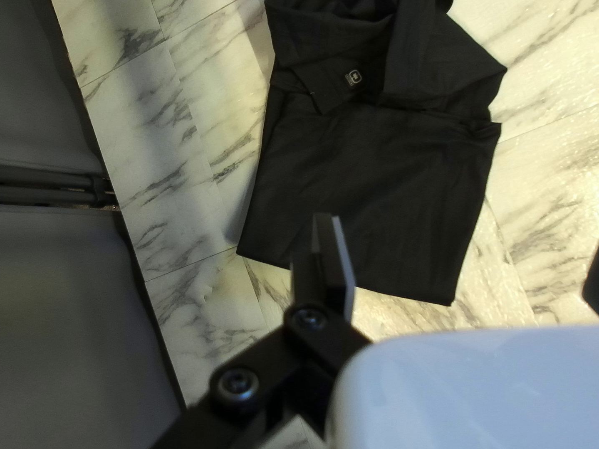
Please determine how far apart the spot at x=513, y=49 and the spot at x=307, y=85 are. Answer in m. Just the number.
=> 0.235
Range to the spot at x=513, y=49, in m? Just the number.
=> 0.523
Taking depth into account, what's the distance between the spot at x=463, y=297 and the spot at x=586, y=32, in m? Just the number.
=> 0.316
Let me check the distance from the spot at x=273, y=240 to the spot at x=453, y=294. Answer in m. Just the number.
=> 0.223
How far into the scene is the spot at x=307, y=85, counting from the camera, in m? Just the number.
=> 0.566
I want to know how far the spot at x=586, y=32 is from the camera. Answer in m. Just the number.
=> 0.505
